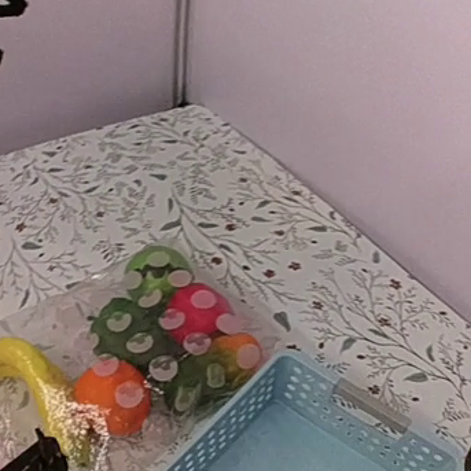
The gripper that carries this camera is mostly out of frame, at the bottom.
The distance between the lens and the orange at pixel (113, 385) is 40 cm.
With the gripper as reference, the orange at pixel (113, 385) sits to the left.
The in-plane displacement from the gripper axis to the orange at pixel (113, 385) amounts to 14 cm left and 22 cm down.
